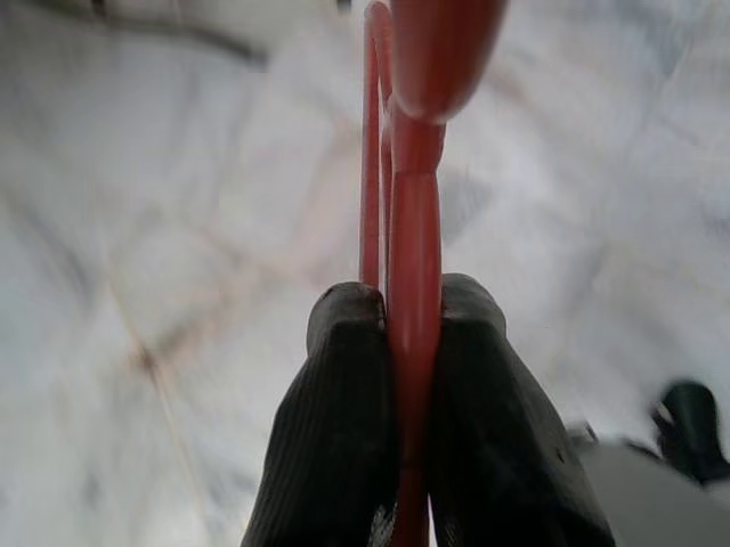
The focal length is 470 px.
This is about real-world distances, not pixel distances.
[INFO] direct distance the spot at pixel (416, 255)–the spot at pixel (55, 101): 103.6 centimetres
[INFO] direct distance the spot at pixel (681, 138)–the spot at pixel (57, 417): 103.9 centimetres
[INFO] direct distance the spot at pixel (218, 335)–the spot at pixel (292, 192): 25.0 centimetres
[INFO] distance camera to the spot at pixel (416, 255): 7.3 centimetres
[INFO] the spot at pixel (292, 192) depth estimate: 73.3 centimetres
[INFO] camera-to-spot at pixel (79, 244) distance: 82.5 centimetres
